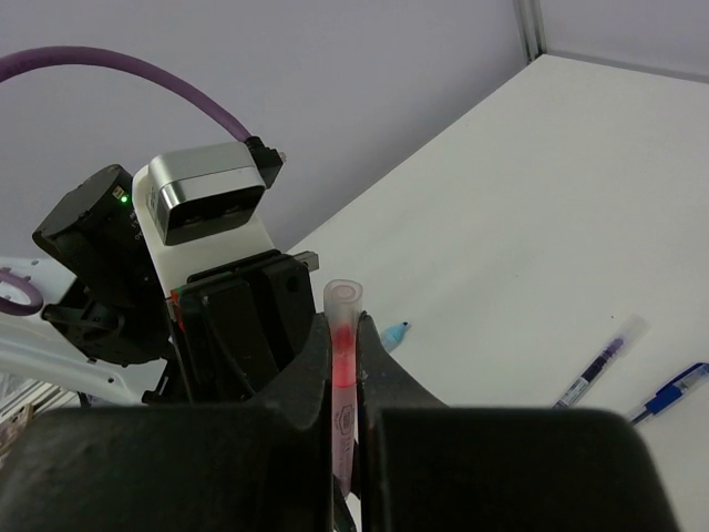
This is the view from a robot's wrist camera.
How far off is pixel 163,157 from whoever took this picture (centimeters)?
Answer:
16.5
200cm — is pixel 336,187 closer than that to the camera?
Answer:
yes
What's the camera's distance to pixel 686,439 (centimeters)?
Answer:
34.3
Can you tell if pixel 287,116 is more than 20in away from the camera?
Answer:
yes
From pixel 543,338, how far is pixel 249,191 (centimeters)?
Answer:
37.5
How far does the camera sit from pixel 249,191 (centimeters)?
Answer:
17.9
